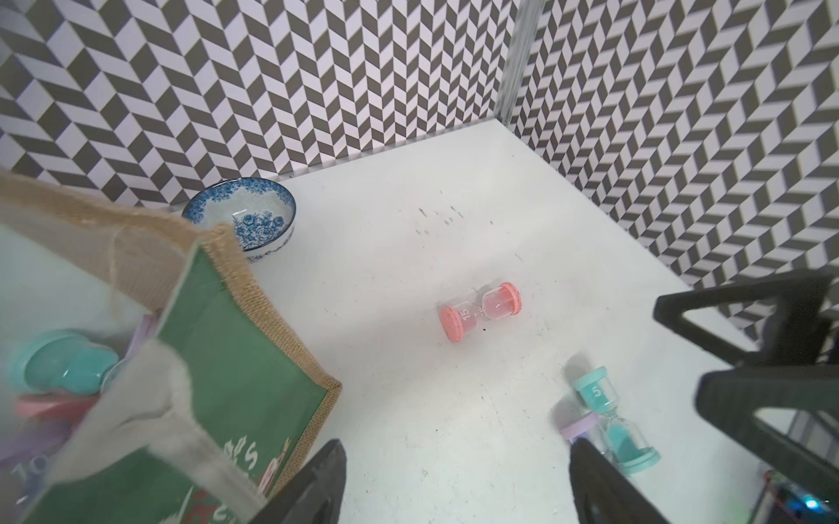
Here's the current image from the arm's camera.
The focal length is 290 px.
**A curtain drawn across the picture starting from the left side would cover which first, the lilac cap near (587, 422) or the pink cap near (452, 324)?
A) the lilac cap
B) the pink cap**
B)

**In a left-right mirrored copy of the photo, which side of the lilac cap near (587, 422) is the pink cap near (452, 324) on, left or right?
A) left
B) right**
B)

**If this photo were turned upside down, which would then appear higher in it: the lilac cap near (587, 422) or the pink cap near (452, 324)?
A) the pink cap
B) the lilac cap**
B)

